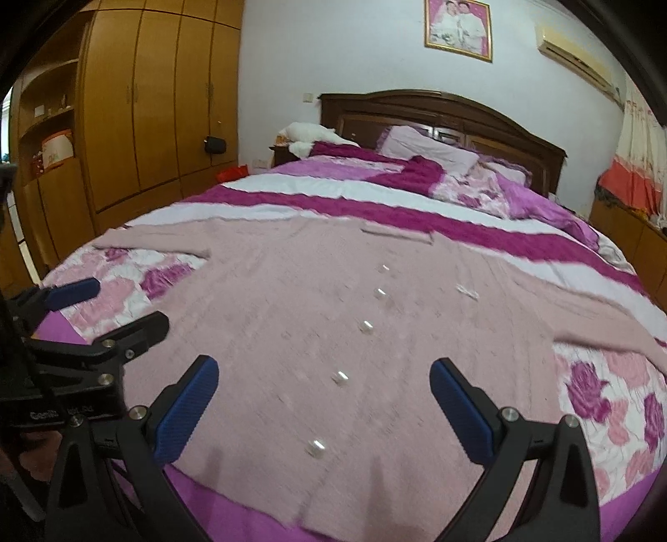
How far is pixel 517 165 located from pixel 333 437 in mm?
2131

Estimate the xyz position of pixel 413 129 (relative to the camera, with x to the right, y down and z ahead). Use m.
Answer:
(0.698, -1.183, 1.587)

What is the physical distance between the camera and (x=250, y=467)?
136mm

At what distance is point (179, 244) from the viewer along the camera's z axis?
409mm

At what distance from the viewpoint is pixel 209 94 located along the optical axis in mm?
1658

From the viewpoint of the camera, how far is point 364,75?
5.091 feet

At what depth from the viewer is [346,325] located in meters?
0.254

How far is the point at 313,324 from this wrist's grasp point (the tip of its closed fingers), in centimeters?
12.6

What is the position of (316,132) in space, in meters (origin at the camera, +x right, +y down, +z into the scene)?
(-0.039, -1.204, 1.763)

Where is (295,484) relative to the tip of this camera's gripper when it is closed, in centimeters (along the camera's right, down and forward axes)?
(-1.8, 9.5, 0.0)

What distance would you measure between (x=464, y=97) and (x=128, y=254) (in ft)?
7.328

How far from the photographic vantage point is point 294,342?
0.233 metres

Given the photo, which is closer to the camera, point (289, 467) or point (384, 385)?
point (289, 467)

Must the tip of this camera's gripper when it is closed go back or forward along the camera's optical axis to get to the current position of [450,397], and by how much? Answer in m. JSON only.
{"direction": "back", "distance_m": 0.047}

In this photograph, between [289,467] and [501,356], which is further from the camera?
[501,356]

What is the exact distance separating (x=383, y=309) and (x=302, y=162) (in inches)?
49.48

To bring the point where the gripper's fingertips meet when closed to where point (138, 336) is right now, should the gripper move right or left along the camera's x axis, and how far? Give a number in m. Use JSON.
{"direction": "left", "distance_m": 0.101}

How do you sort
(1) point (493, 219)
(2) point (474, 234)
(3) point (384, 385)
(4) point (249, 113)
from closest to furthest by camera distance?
(3) point (384, 385) → (2) point (474, 234) → (1) point (493, 219) → (4) point (249, 113)

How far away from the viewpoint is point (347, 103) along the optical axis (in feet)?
5.646

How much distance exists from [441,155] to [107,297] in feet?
6.263

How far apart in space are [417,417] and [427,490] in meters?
0.062

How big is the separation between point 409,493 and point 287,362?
147 millimetres

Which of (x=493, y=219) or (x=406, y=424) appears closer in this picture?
(x=406, y=424)

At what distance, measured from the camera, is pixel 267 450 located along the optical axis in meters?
0.148

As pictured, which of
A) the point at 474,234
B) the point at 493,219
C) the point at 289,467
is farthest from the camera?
the point at 493,219

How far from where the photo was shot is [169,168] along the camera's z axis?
1.653m

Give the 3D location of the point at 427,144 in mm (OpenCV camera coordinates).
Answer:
(766, -1022, 1531)
